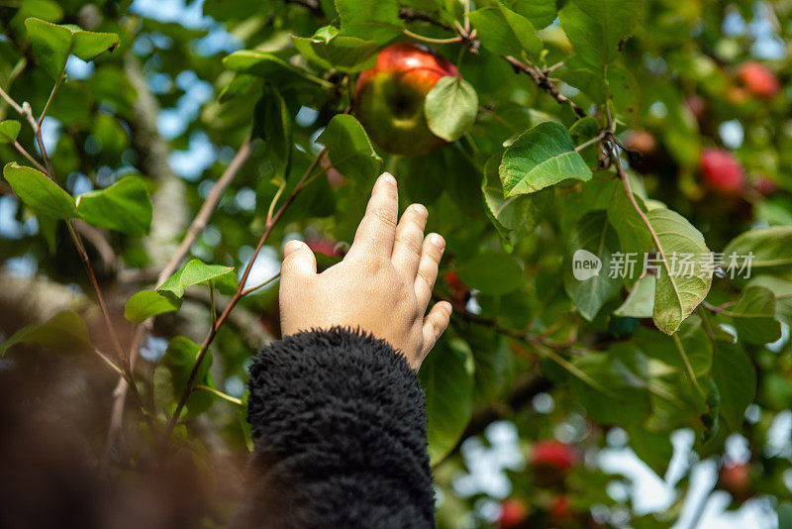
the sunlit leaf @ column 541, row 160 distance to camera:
48.9 cm
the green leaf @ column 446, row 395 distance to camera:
64.3 cm
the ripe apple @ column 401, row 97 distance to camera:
58.6 cm
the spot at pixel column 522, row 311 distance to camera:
71.1 cm
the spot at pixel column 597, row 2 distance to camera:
53.4 cm
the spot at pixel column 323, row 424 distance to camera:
42.4 cm
